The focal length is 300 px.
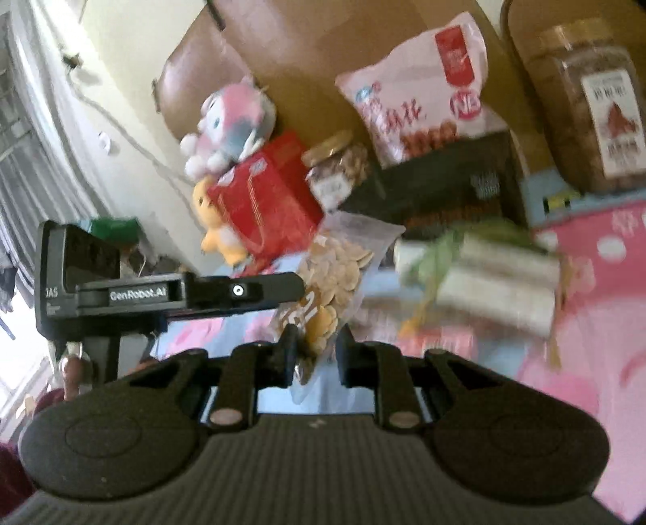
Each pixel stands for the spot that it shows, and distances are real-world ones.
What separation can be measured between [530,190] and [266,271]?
17.81 inches

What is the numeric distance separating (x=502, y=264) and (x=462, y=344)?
5.9cm

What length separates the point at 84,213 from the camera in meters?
1.04

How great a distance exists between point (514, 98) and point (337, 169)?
0.913ft

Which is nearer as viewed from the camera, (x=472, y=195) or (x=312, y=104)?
(x=472, y=195)

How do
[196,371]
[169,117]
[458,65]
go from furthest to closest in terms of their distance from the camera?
[169,117]
[458,65]
[196,371]

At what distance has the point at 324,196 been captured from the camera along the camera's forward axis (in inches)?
17.40

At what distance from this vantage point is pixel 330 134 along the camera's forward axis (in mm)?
499

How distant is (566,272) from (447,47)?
30.6 centimetres

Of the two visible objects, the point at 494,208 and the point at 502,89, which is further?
the point at 502,89

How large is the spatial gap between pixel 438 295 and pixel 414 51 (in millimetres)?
333

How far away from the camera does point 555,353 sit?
13.4cm

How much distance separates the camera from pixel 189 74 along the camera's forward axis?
1.789 ft

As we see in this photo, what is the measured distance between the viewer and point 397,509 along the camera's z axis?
32 millimetres

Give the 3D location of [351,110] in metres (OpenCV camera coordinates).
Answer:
(0.057, -0.245, 0.448)

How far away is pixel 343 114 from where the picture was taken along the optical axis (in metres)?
0.46

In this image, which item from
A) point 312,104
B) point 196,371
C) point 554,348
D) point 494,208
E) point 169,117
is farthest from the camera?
point 169,117

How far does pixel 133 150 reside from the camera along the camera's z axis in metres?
0.74

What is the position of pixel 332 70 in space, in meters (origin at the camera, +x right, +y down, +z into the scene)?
(0.026, -0.304, 0.414)

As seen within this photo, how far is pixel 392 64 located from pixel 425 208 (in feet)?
0.78

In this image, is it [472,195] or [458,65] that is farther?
[458,65]

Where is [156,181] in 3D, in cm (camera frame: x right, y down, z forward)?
(-47.7, -23.4, 79.2)

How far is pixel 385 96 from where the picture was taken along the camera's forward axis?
13.95 inches
